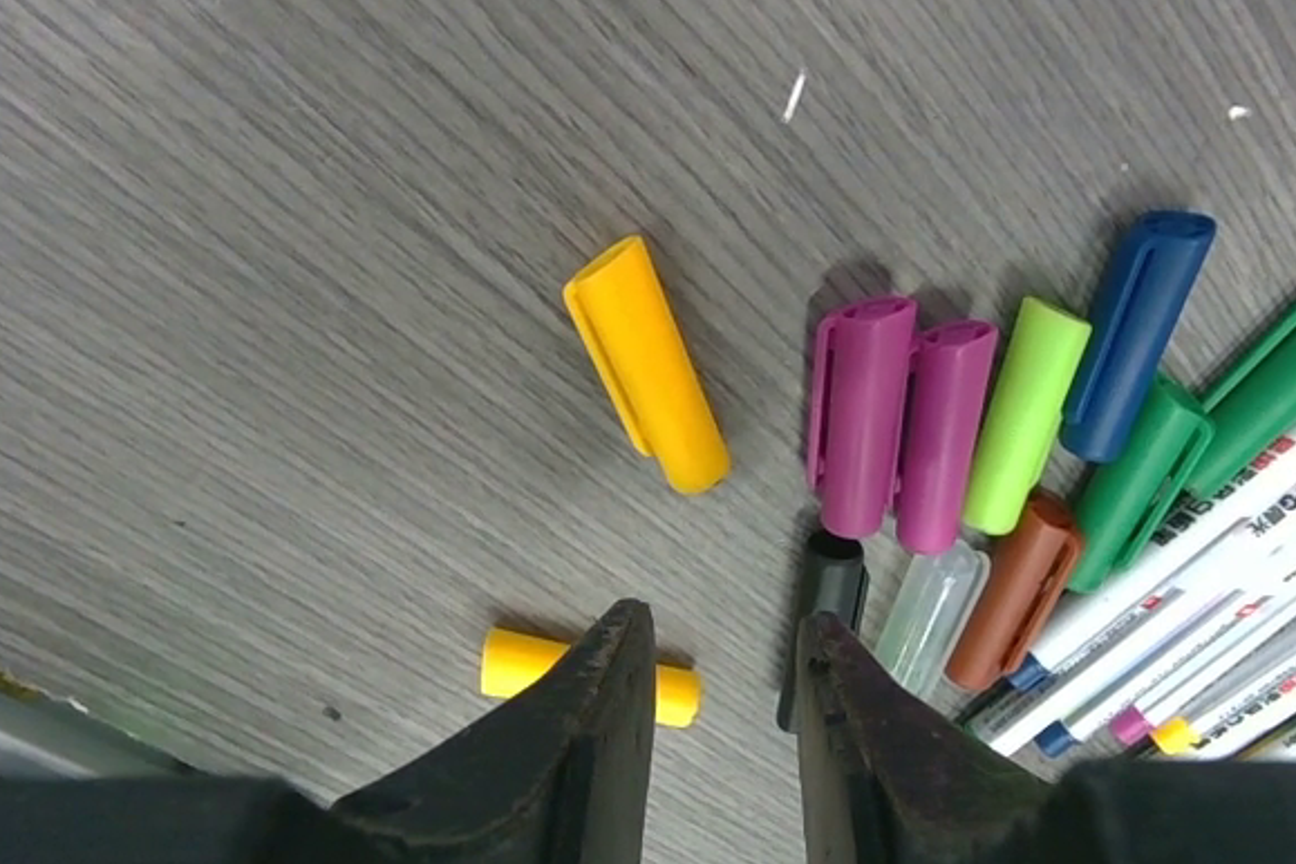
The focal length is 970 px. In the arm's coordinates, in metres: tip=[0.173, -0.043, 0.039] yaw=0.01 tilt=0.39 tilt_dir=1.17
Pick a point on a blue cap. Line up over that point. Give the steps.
Blue cap: pixel (1142, 334)
Where the gripper would land: (695, 533)
Error right in the picture ≈ 0.070 m
Error up in the picture ≈ 0.038 m
Picture right, in the arm's axes = (cos(yaw), sin(yaw)) = (cos(0.01), sin(0.01)) = (1.000, 0.010)
Picture up, in the arm's axes = (-sin(yaw), cos(yaw)) = (-0.010, 1.000)
Move = error right * picture right + error up * picture up = 0.070 * (1.000, 0.010) + 0.038 * (-0.010, 1.000) = (0.070, 0.039) m
Goal = tip + move = (0.173, -0.043) + (0.070, 0.039) = (0.243, -0.004) m
Length of the move = sqrt(0.070^2 + 0.039^2) = 0.080 m
Lined up before moving (within 0.02 m)? 0.080 >= 0.02, so no
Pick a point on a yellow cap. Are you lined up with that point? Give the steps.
Yellow cap: pixel (650, 397)
Where the gripper would land: (695, 533)
Error right in the picture ≈ -0.008 m
Error up in the picture ≈ 0.032 m
Picture right, in the arm's axes = (cos(yaw), sin(yaw)) = (cos(0.01), sin(0.01)) = (1.000, 0.010)
Picture up, in the arm's axes = (-sin(yaw), cos(yaw)) = (-0.010, 1.000)
Move = error right * picture right + error up * picture up = -0.008 * (1.000, 0.010) + 0.032 * (-0.010, 1.000) = (-0.008, 0.032) m
Goal = tip + move = (0.173, -0.043) + (-0.008, 0.032) = (0.165, -0.011) m
Length of the move = sqrt((-0.008)^2 + 0.032^2) = 0.033 m
Lined up (within 0.02 m)? 0.033 >= 0.02, so no
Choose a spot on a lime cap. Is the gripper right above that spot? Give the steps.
Lime cap: pixel (1024, 410)
Where the gripper would land: (695, 533)
Error right in the picture ≈ 0.053 m
Error up in the picture ≈ 0.025 m
Picture right, in the arm's axes = (cos(yaw), sin(yaw)) = (cos(0.01), sin(0.01)) = (1.000, 0.010)
Picture up, in the arm's axes = (-sin(yaw), cos(yaw)) = (-0.010, 1.000)
Move = error right * picture right + error up * picture up = 0.053 * (1.000, 0.010) + 0.025 * (-0.010, 1.000) = (0.053, 0.026) m
Goal = tip + move = (0.173, -0.043) + (0.053, 0.026) = (0.226, -0.017) m
Length of the move = sqrt(0.053^2 + 0.026^2) = 0.059 m
Lined up (within 0.02 m)? 0.059 >= 0.02, so no
